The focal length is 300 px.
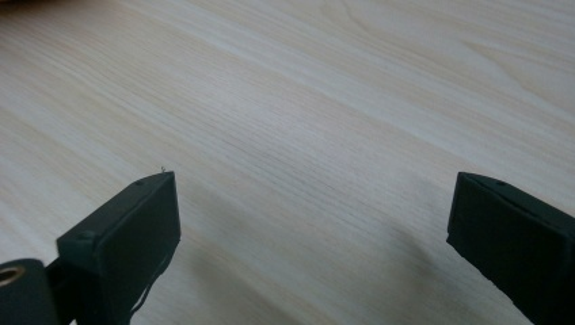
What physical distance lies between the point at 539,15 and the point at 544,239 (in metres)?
0.169

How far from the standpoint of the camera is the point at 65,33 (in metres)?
0.159

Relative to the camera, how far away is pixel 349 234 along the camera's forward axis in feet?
0.359

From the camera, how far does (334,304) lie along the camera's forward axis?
0.324 ft

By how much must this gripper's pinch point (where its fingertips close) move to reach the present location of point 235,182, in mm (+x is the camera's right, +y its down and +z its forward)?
(-30, 1, 6)

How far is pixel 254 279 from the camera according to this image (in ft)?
0.336

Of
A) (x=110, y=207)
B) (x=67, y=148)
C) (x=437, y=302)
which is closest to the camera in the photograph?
(x=110, y=207)

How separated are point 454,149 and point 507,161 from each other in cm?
2.2

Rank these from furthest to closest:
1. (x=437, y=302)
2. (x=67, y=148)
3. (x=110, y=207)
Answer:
(x=67, y=148) → (x=437, y=302) → (x=110, y=207)

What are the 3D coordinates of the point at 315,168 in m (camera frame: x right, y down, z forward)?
(0.012, 0.003, 0.121)

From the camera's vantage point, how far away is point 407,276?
0.336 feet

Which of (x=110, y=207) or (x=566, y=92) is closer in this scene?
(x=110, y=207)

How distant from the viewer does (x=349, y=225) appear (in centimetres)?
11.1

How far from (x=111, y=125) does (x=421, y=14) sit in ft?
0.563

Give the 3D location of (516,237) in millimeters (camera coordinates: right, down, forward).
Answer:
(52, 17, 67)

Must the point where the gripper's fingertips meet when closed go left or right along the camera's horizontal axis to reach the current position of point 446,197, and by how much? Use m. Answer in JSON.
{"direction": "right", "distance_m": 0.054}

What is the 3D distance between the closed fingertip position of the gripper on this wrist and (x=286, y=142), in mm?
23

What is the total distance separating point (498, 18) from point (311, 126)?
13.0 centimetres

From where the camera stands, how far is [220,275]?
103 millimetres

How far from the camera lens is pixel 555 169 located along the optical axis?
0.398 feet

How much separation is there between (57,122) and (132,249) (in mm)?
105

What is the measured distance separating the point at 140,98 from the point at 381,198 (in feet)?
0.385

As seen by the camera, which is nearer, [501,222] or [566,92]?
[501,222]

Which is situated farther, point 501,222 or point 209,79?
point 209,79

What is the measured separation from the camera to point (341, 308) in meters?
0.098

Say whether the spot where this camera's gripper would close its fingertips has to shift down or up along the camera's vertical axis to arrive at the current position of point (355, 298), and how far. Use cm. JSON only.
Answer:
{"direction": "down", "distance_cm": 4.0}

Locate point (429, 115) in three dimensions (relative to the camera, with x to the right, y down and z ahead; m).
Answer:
(0.065, -0.021, 0.134)
